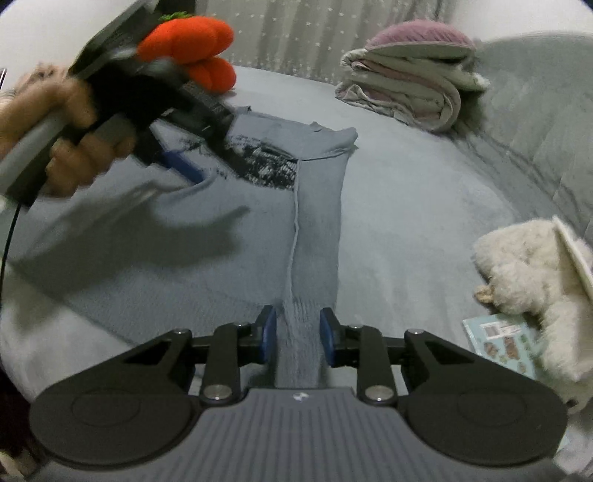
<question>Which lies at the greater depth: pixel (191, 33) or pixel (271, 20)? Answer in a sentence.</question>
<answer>Pixel (271, 20) is farther.</answer>
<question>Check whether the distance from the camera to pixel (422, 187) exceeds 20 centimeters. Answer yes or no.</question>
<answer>Yes.</answer>
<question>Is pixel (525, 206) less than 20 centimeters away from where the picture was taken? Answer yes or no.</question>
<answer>No.</answer>
